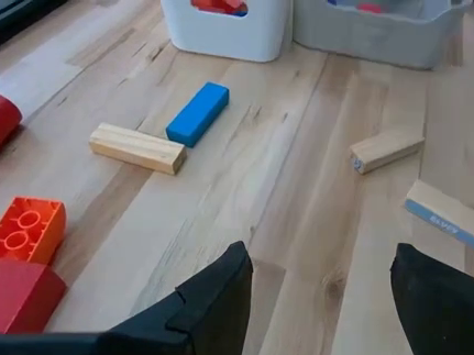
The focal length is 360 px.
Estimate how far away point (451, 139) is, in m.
0.365
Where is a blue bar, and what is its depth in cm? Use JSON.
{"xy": [197, 112], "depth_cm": 32.4}
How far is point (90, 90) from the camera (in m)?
0.348
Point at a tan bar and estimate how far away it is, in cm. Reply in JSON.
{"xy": [136, 147], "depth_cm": 29.2}
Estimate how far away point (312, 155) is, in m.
0.329
